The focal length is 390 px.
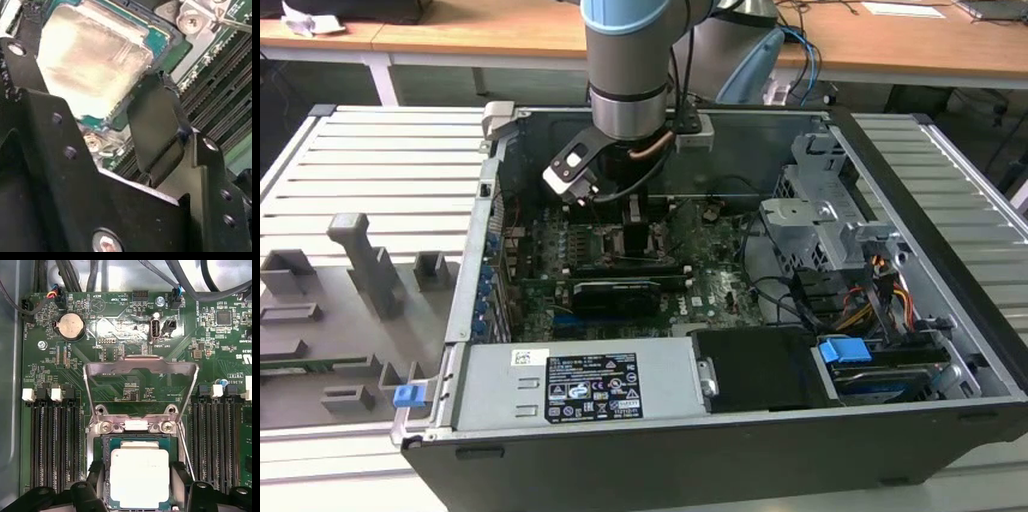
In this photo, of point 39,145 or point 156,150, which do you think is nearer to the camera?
point 39,145

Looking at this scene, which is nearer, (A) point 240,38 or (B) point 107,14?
(B) point 107,14

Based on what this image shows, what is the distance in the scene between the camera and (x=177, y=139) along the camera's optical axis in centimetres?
12.6

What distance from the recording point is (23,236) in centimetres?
6.4

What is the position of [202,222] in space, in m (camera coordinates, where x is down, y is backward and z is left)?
(0.020, -0.088, -0.016)

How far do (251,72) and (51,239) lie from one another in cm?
12.4

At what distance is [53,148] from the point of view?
77mm

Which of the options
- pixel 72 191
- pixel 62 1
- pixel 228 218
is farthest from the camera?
pixel 62 1

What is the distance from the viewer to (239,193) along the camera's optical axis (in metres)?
0.10

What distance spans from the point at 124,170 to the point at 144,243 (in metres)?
0.12

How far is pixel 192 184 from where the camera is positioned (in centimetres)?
10.3

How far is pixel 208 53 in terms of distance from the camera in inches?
6.26

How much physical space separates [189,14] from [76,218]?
0.318 feet

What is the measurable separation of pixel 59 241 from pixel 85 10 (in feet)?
0.30

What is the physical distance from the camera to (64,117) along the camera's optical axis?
3.45 inches

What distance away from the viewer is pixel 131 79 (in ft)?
0.51

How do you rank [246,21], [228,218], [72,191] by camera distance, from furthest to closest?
[246,21] > [228,218] > [72,191]

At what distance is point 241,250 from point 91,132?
9.8cm

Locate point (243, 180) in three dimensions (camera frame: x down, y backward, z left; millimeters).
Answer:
(15, -120, -33)

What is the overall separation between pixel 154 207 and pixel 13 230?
0.04m

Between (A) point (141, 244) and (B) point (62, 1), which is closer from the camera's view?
(A) point (141, 244)

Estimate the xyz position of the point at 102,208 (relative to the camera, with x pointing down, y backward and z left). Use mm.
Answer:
(15, -71, 4)

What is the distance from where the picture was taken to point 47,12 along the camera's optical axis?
13.4 centimetres
